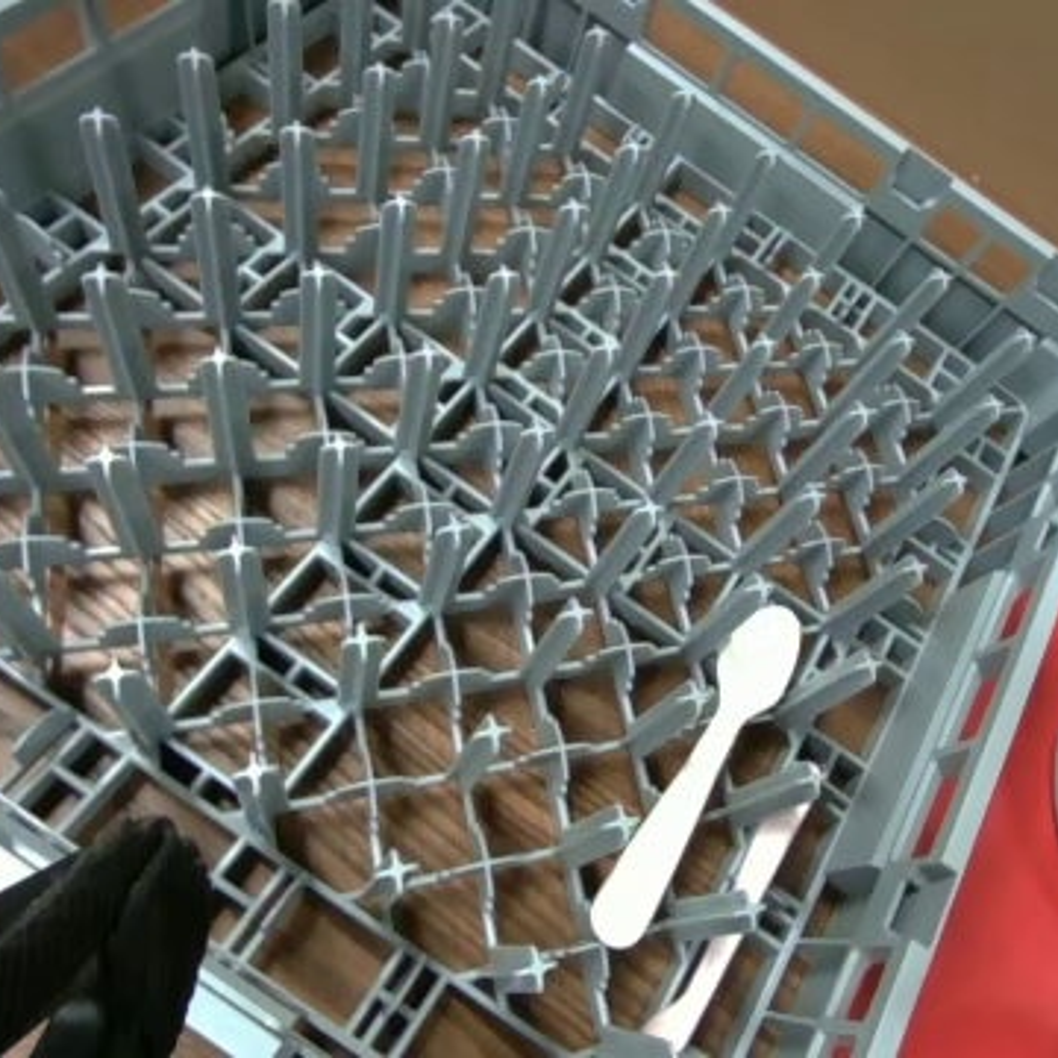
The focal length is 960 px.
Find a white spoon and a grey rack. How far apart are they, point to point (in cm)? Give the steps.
White spoon: pixel (756, 662), depth ≈ 41.6 cm
Grey rack: pixel (233, 504), depth ≈ 40.2 cm
Difference in the image plane ≈ 23.3 cm
Depth difference = 41.6 − 40.2 = 1.4 cm
Total distance = √(difference in the image plane² + depth difference²) = √(23.3² + 1.4²) = 23.3 cm
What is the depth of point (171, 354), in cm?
42.3
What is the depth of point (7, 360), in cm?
39.4
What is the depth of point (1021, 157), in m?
0.64
